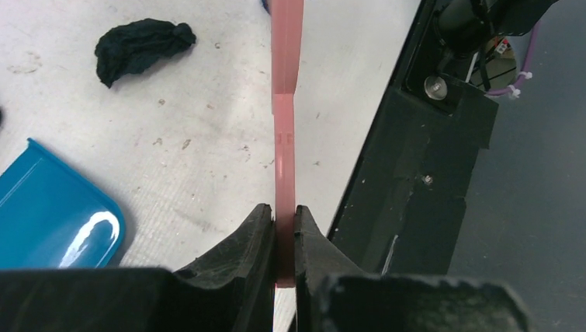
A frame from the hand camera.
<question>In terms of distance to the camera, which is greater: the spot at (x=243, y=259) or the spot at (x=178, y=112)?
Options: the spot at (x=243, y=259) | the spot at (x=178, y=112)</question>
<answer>the spot at (x=178, y=112)</answer>
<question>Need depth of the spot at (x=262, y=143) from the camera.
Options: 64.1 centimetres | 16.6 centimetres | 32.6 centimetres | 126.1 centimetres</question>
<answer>32.6 centimetres</answer>
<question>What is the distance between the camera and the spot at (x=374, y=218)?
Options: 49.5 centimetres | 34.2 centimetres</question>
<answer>34.2 centimetres</answer>
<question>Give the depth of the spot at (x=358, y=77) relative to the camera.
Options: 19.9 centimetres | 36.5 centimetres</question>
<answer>36.5 centimetres</answer>
